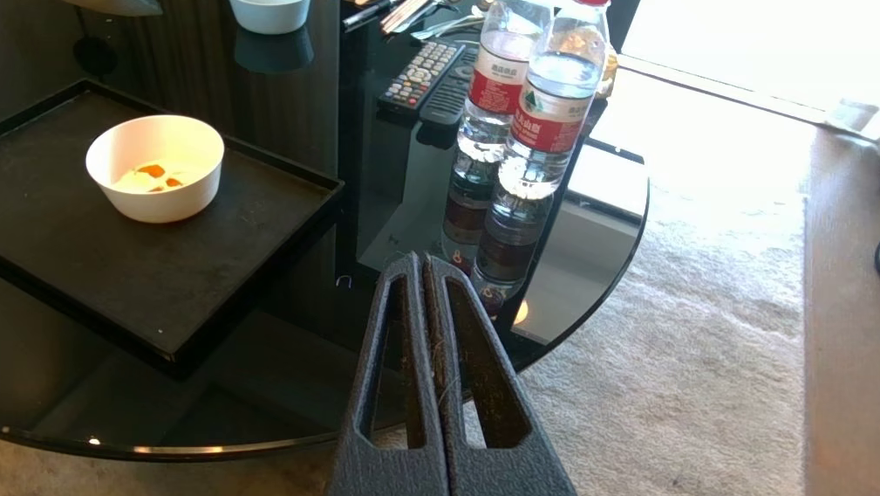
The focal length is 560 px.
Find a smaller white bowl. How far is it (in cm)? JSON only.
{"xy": [269, 10], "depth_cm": 75.4}
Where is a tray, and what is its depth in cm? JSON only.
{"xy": [156, 284], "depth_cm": 46.1}
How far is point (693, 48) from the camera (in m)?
1.788
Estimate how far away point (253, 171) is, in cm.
56.2
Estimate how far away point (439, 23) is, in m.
0.840
